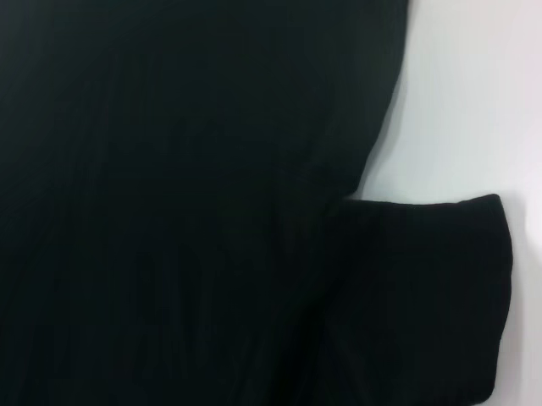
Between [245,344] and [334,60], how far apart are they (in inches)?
7.27

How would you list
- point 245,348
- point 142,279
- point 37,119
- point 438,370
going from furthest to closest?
point 37,119 > point 142,279 > point 245,348 > point 438,370

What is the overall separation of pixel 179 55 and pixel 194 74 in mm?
30

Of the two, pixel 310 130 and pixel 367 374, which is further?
pixel 310 130

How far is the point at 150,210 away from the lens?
355 millimetres

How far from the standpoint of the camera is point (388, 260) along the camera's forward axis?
26.1 cm

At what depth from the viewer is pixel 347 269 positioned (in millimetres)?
271

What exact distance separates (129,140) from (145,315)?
0.14 meters

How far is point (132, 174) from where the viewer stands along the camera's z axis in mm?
376

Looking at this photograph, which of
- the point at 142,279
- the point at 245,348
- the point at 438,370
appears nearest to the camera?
the point at 438,370

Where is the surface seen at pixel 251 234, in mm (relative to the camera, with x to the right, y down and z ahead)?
(-15, 18, 308)

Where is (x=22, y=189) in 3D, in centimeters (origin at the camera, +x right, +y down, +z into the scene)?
(-20.8, -1.3, 42.5)

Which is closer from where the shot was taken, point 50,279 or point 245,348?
point 245,348

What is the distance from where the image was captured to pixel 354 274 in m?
0.27

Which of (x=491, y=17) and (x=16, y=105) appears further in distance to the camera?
(x=16, y=105)

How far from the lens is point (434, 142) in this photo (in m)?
0.27

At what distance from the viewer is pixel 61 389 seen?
0.33m

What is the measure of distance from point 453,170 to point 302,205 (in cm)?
8.6

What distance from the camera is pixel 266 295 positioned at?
0.29m

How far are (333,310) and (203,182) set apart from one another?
5.09 inches

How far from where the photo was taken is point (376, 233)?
0.27m

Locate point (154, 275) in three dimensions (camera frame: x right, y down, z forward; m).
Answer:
(-0.078, 0.045, 0.330)

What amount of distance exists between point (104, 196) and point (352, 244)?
0.656ft
